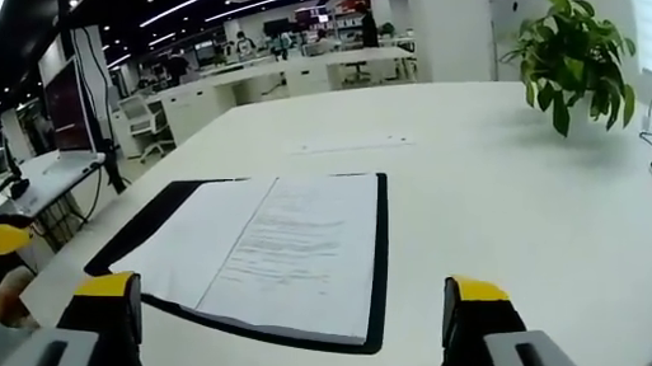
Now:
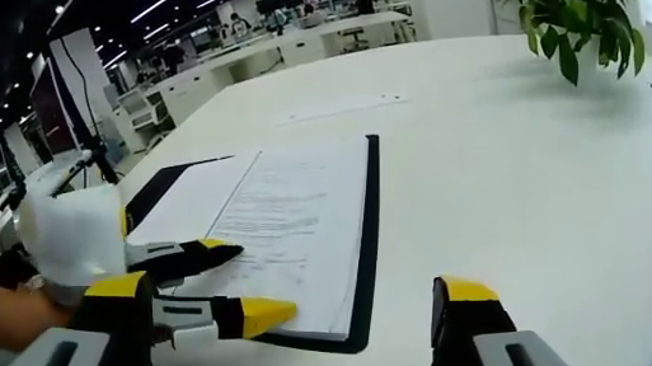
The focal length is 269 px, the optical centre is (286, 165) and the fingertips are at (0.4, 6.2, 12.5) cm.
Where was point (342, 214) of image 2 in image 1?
[358, 240]
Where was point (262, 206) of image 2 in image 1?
[283, 228]
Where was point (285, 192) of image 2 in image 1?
[304, 218]
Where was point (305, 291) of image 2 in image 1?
[329, 302]
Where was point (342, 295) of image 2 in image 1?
[360, 307]
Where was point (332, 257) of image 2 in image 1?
[351, 276]
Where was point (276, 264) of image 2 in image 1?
[301, 280]
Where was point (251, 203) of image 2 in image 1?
[272, 225]
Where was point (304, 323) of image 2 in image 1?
[328, 327]
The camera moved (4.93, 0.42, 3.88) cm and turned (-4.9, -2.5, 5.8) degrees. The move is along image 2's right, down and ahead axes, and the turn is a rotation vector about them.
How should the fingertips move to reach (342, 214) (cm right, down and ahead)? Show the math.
Same point in image 1: (358, 240)
Lens distortion: too large to triangulate
Estimated depth ≈ 27.2 cm
Right of the camera = (x - centre x) × depth / focal length = (342 - 286) × 27.2 / 269 = 5.7 cm
Down from the camera = (y - centre y) × depth / focal length = (214 - 165) × 27.2 / 269 = 5.0 cm
Offset = (right, down, depth) - fingertips = (5.7, 5.0, 27.2) - (0.4, 6.2, 12.5) = (5.3, -1.2, 14.7) cm
Is that point where the fingertips would close? no
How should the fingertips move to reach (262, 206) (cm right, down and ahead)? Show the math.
Same point in image 1: (283, 228)
Lens distortion: small
Corrected for the turn = (283, 228) rotated by (4.9, 2.5, -5.8) degrees = (300, 204)
Shift in x = 300 - 262 = 38 px
Pixels from centre = 300 - 286 = 14 px
Depth = (focal length × move right - pixels from centre × move ahead) / shift = (269 × 4.93 - 14 × 3.88) / 38 = (1326.17 - 54.32) / 38 = 1271.85 / 38 = 33.5 cm
Right of the camera = (x - centre x) × depth / focal length = (262 - 286) × 33.5 / 269 = -3.0 cm
Down from the camera = (y - centre y) × depth / focal length = (206 - 165) × 33.5 / 269 = 5.1 cm
Offset = (right, down, depth) - fingertips = (-3.0, 5.1, 33.5) - (0.4, 6.2, 12.5) = (-3.4, -1.1, 21.0) cm
Is that point where the fingertips would close? no
